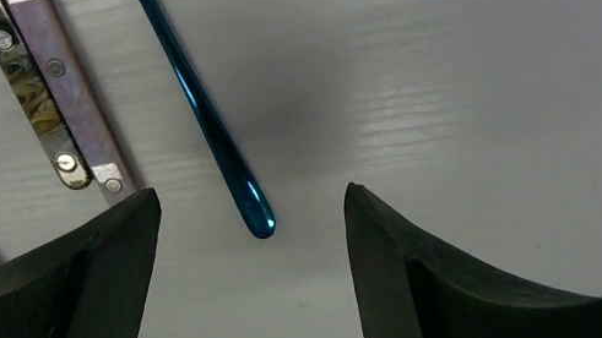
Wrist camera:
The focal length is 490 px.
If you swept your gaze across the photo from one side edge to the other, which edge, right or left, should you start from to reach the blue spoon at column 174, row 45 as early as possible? left
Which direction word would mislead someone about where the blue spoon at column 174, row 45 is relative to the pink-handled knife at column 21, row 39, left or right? left
